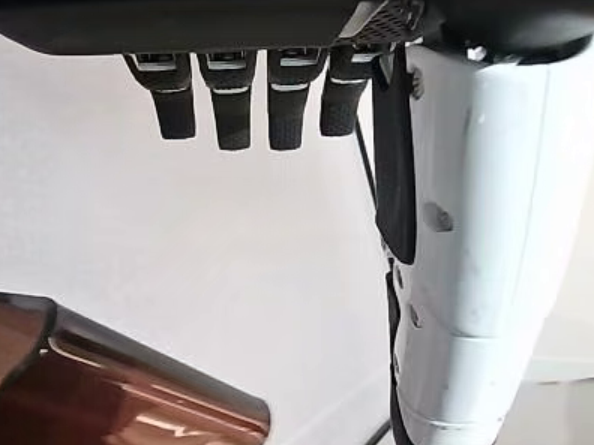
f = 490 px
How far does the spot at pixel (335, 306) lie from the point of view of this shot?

The depth is 1.308 m.

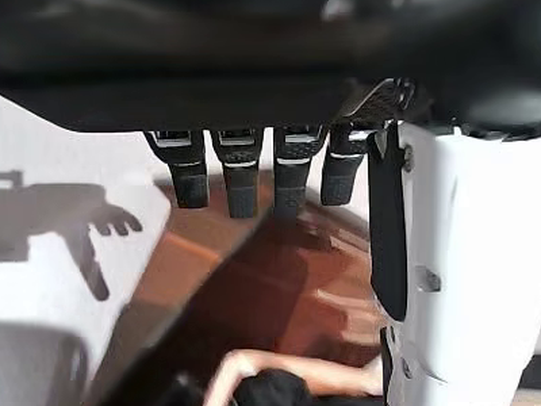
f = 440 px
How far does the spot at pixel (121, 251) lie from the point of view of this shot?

The depth is 0.573 m.

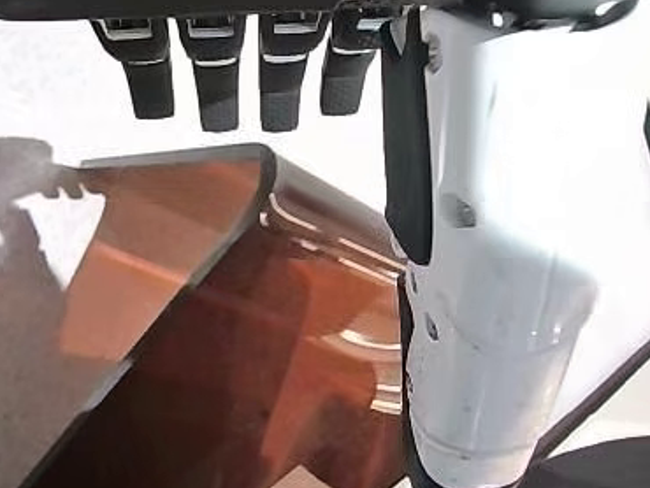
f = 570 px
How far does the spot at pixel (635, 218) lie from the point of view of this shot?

The depth is 1.297 m.

